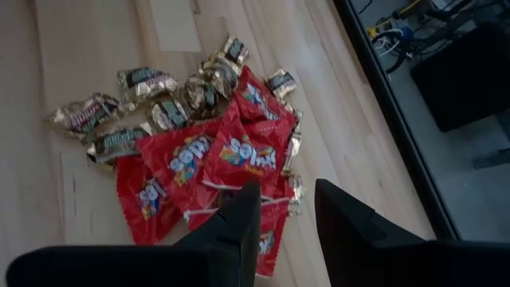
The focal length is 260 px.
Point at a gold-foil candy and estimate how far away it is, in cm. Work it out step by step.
Position in the image: (146, 82)
Opposite edges: (121, 92), (165, 72)
Apparent size = √((165 - 121)² + (92 - 72)²) = 48 px
Physical size ≈ 4.0 cm
Distance from the camera = focal length · physical size / apparent size = 260 · 4.0 / 48 = 21.7 cm
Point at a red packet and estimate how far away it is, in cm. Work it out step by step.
Position in the image: (151, 210)
Opposite edges: (130, 156), (161, 239)
Apparent size = √((161 - 130)² + (239 - 156)²) = 89 px
Physical size ≈ 6.5 cm
Distance from the camera = focal length · physical size / apparent size = 260 · 6.5 / 89 = 19.0 cm
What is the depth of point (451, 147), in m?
2.095
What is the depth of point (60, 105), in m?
0.197
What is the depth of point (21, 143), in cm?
17.8
